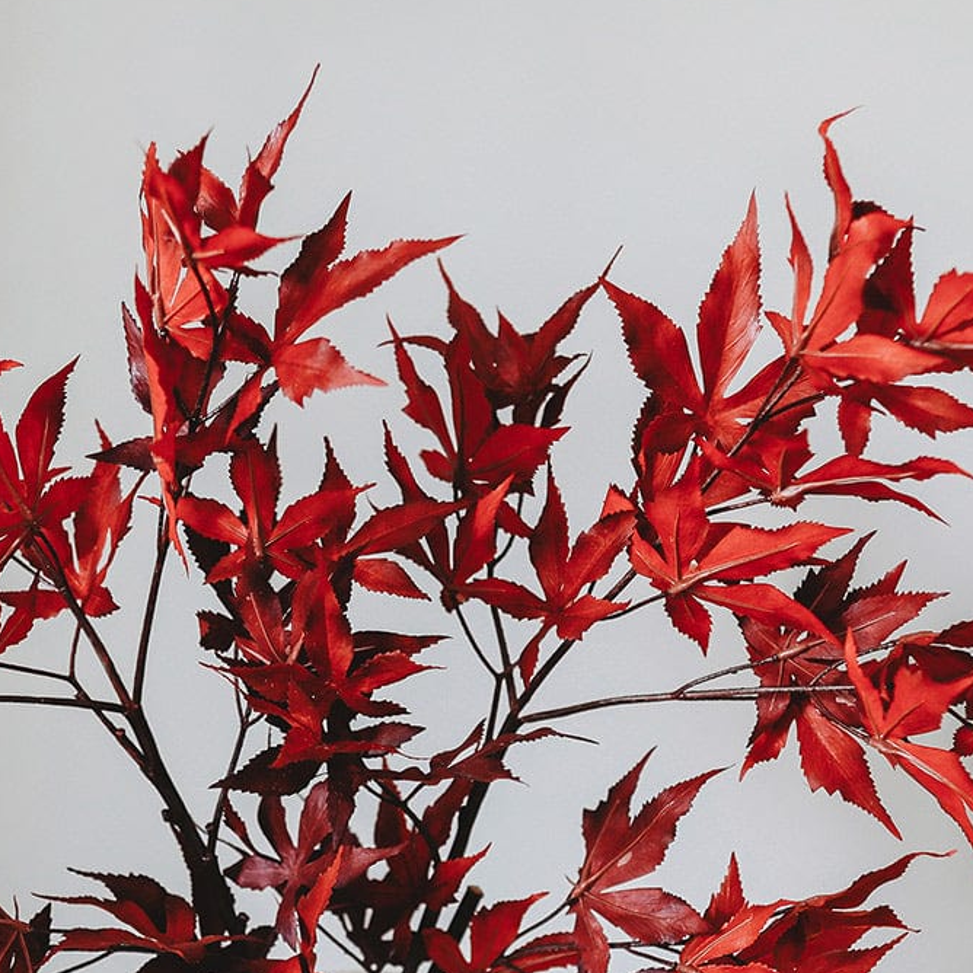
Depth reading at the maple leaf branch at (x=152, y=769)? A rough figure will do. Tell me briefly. Close to 1.3 metres.
